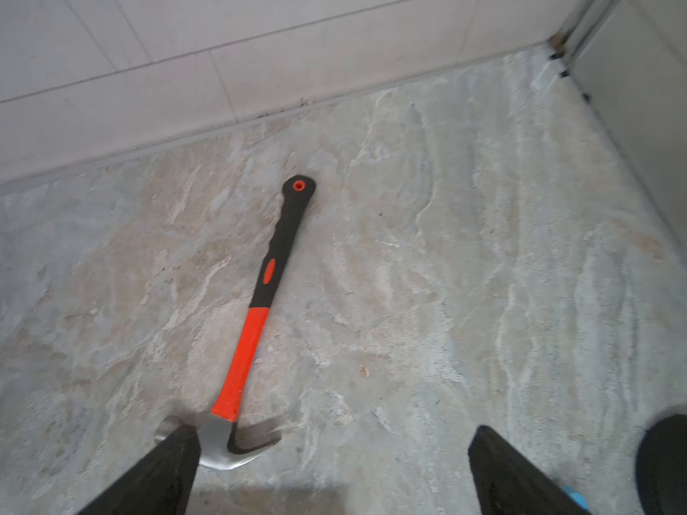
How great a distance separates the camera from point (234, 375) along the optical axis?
0.842 ft

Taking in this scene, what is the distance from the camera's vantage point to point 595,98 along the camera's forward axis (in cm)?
42.0

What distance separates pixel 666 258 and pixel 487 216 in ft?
0.59

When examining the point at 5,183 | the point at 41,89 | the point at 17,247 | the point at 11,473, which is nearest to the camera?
the point at 11,473

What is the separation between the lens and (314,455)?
0.823 ft

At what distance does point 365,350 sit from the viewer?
280 millimetres

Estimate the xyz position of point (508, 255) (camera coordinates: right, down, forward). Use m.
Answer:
(0.173, 0.000, 0.313)

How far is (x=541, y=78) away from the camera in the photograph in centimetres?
39.2

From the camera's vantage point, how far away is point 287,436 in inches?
10.06

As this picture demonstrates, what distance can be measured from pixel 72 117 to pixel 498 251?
496 mm

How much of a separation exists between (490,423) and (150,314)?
1.138ft

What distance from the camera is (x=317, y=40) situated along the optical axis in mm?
337

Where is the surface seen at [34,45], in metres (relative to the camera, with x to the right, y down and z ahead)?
(-0.284, -0.182, 0.263)

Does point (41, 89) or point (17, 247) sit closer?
point (41, 89)

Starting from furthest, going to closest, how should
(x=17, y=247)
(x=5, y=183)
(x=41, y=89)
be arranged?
(x=5, y=183) → (x=17, y=247) → (x=41, y=89)

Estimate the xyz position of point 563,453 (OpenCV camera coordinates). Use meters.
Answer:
(0.192, 0.160, 0.253)

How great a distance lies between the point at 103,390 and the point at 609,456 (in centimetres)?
46.8

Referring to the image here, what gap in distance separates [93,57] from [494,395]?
493 mm

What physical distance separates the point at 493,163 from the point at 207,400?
0.39 metres

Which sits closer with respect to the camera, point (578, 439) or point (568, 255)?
point (578, 439)

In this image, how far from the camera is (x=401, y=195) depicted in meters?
0.34

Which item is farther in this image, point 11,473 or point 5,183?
point 5,183

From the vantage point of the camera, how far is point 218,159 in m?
0.35
